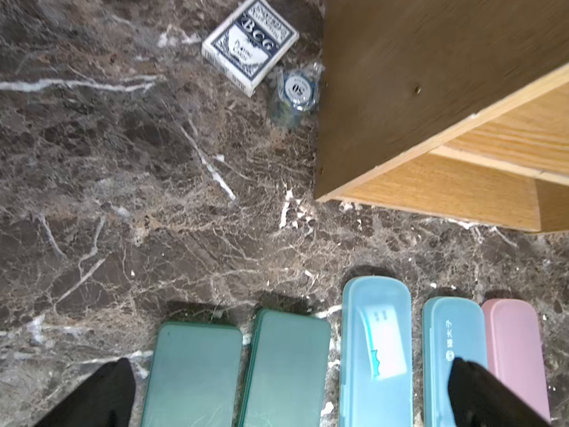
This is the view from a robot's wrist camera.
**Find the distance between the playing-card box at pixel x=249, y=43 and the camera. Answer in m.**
0.331 meters

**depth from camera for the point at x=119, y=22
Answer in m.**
0.317 meters

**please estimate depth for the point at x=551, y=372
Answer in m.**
0.396 meters

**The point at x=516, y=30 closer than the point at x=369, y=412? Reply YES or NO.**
YES

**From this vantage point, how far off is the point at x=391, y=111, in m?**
0.216 meters

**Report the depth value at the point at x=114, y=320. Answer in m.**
0.277 meters

